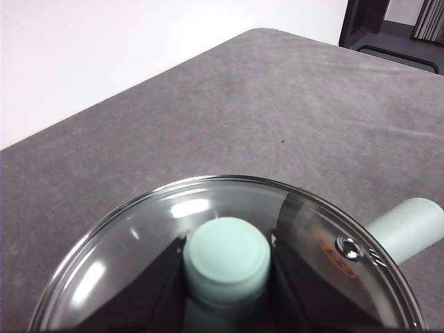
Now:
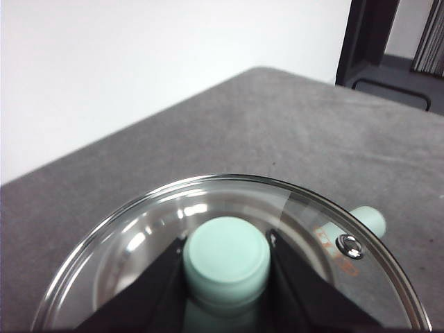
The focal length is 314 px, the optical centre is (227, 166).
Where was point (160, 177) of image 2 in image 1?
[148, 159]
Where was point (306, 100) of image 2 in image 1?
[315, 66]
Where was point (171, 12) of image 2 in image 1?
out of view
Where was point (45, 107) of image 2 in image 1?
[1, 76]
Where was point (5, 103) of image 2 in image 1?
out of view
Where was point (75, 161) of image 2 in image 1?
[44, 142]
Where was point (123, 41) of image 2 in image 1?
out of view
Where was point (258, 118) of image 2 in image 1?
[261, 87]
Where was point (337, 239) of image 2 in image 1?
moved
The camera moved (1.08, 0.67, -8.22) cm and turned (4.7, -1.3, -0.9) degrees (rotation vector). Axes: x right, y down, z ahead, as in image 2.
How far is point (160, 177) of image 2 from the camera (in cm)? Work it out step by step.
Match in image 1: (148, 159)
Lens distortion: small
Corrected for the turn = (148, 159) rotated by (-4.7, 1.3, 0.9) degrees = (155, 184)
Disparity in y = 184 - 177 = 7 px, too small to triangulate
Depth ≈ 49.6 cm
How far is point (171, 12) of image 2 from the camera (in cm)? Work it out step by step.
Match in image 1: out of view, so can't triangulate
Depth ≈ 59.1 cm
